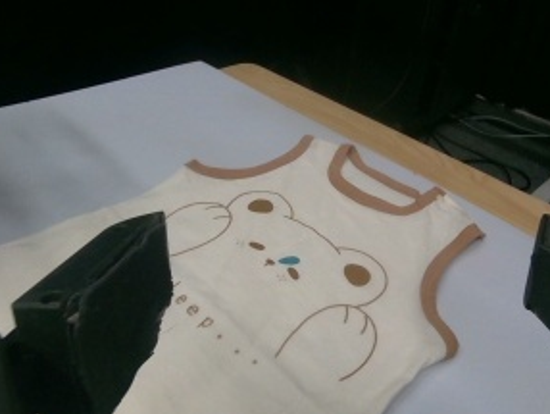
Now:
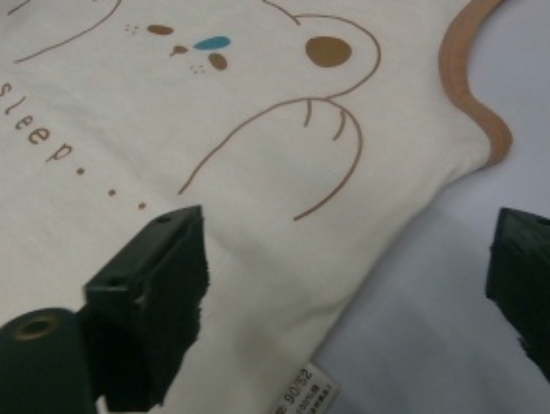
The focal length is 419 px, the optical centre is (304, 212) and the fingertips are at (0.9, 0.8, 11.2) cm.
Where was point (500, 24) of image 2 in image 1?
[457, 269]
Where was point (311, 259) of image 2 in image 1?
[350, 405]
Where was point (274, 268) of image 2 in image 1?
[329, 407]
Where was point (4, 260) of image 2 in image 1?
[180, 388]
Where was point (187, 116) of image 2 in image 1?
[277, 308]
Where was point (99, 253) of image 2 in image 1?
[233, 390]
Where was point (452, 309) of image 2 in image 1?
out of view
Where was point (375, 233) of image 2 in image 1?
[384, 393]
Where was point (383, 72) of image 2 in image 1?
[388, 293]
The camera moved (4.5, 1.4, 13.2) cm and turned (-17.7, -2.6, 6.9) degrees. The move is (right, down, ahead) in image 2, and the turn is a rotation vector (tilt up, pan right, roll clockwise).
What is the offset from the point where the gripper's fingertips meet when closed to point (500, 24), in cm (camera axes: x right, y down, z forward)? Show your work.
Match in image 1: (457, 269)
Lens distortion: small
Corrected for the turn = (457, 269) rotated by (17.7, 2.6, -6.9) degrees = (479, 118)
Parallax in y = 118 - 24 = 94 px
Pixels from centre = 118 - 212 = -94 px
Depth = (focal length × move down - pixels from centre × move ahead) / parallax = (419 × 1.4 - (-94) × 13.2) / 94 = (586.6 - (-1240.8)) / 94 = 1827.4 / 94 = 19.4 cm
Right of the camera ≈ 9.3 cm
Down from the camera ≈ -8.9 cm
Offset = (right, down, depth) - fingertips = (9.3, -8.9, 19.4) - (0.9, 0.8, 11.2) = (8.4, -9.7, 8.2) cm
Would closing now pinch that exact spot? no
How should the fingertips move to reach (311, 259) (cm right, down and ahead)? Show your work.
Match in image 1: (350, 405)
Lens distortion: small
Corrected for the turn = (350, 405) rotated by (17.7, 2.6, -6.9) degrees = (379, 257)
Parallax in x = 379 - 311 = 68 px
Pixels from centre = 379 - 304 = 75 px
Depth = (focal length × move right - pixels from centre × move ahead) / parallax = (419 × 4.5 - 75 × 13.2) / 68 = (1885.5 - 990) / 68 = 895.5 / 68 = 13.2 cm
Right of the camera = (x - centre x) × depth / focal length = (311 - 304) × 13.2 / 419 = 0.2 cm
Down from the camera = (y - centre y) × depth / focal length = (259 - 212) × 13.2 / 419 = 1.5 cm
Offset = (right, down, depth) - fingertips = (0.2, 1.5, 13.2) - (0.9, 0.8, 11.2) = (-0.7, 0.7, 2.0) cm
Would closing now pinch that exact spot? no
